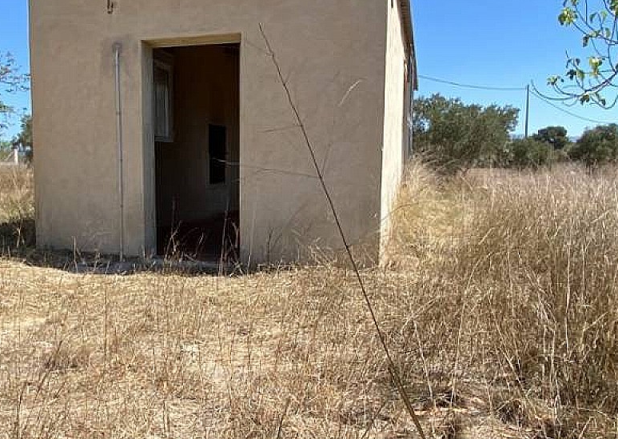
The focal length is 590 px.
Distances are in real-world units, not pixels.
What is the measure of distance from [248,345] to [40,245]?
15.1 ft

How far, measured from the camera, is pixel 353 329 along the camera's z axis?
379 cm

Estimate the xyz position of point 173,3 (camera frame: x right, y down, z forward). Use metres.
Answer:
(-1.55, -2.38, 6.36)

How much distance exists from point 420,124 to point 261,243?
2271 cm

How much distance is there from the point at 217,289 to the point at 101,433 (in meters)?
2.87

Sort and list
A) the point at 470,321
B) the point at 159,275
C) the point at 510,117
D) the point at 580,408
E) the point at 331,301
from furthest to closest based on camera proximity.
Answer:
1. the point at 510,117
2. the point at 159,275
3. the point at 331,301
4. the point at 470,321
5. the point at 580,408

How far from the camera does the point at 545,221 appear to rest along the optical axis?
5060mm

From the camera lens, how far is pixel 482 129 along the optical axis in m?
28.2

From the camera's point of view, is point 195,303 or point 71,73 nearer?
point 195,303

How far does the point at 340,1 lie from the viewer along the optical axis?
20.2 feet

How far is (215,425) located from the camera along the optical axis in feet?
8.44

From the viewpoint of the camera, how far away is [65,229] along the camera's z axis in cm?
682

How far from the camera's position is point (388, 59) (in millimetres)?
6728

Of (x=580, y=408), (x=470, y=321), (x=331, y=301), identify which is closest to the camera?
(x=580, y=408)

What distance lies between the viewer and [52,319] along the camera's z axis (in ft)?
13.3

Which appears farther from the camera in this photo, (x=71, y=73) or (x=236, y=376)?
(x=71, y=73)

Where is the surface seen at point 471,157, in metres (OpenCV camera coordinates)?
(6.77, -2.72, 27.08)

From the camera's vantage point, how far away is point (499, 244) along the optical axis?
4913mm

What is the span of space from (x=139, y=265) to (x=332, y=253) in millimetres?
2153

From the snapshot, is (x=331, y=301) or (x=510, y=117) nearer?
(x=331, y=301)

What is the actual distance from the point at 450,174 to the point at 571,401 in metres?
16.1

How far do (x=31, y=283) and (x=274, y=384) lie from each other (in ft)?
10.6

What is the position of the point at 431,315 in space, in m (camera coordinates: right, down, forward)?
(0.72, 0.60, 3.81)
